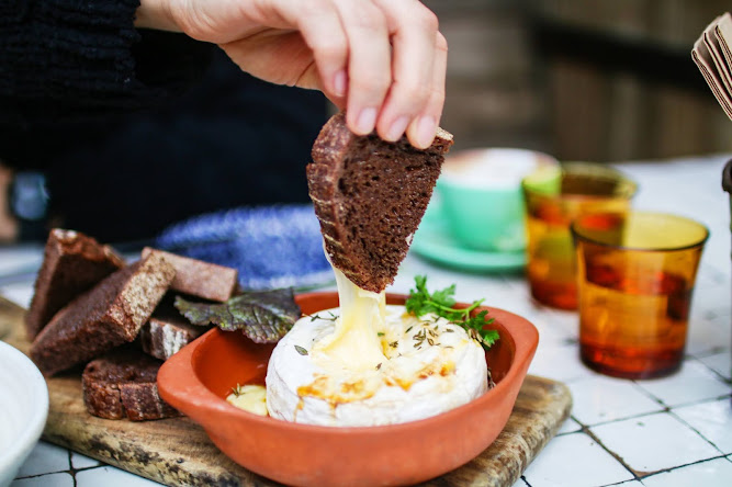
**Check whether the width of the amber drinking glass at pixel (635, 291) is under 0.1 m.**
Yes

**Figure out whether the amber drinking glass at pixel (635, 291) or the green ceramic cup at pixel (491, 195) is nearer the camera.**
That's the amber drinking glass.

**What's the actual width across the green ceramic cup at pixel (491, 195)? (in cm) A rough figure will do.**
8 cm

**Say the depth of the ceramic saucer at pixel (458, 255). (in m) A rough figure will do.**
0.73 m from the camera.

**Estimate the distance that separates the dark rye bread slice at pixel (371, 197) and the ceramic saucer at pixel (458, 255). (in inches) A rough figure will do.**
I'd say 10 in.

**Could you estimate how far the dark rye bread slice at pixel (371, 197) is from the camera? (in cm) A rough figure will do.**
Maybe 50 cm.

